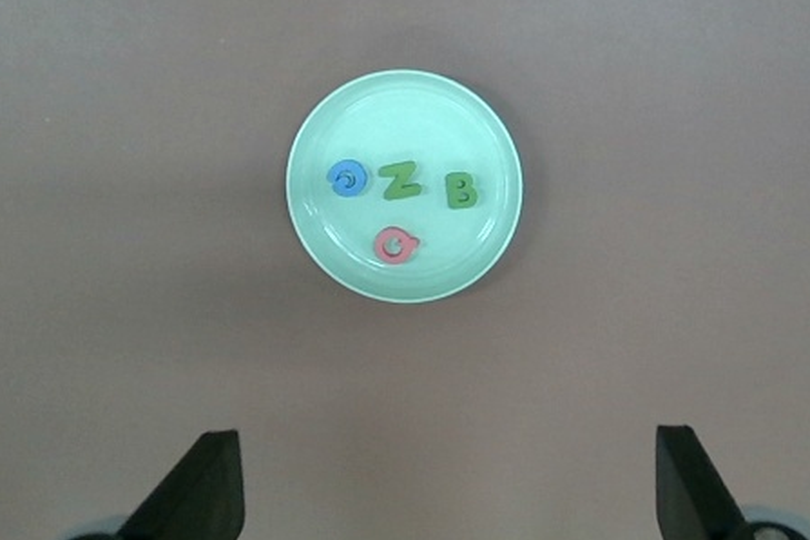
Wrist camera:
Would you say the mint green plate at (405, 176) is wider than 3.8 inches? True or false?
True

